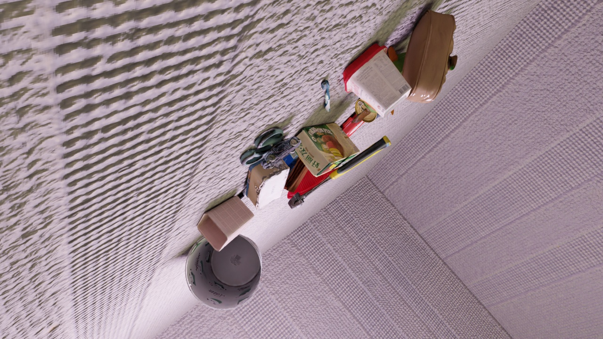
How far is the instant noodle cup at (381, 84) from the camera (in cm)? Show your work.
Endpoints: (353, 60), (394, 108)
Real size ≈ 13.7 cm
Size in pixels = √((394 − 353)² + (108 − 60)²) = 63 px
Focal length ≈ 430 px
Distance = focal length × real size / size in pixels = 430 × 13.7 / 63 = 93.5 cm
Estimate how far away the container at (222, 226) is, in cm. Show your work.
Endpoints: (205, 238), (245, 204)
Real size ≈ 13.7 cm
Size in pixels = √((245 − 205)² + (238 − 204)²) = 52 px
Distance = focal length × real size / size in pixels = 430 × 13.7 / 52 = 113.3 cm
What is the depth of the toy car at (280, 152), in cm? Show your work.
Endpoints: (261, 165), (298, 137)
Real size ≈ 10.1 cm
Size in pixels = √((298 − 261)² + (165 − 137)²) = 46 px
Distance = focal length × real size / size in pixels = 430 × 10.1 / 46 = 94.4 cm
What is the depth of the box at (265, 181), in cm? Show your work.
Endpoints: (259, 163), (259, 208)
Real size ≈ 11.3 cm
Size in pixels = 208 − 163 = 45 px
Distance = focal length × real size / size in pixels = 430 × 11.3 / 45 = 108.0 cm
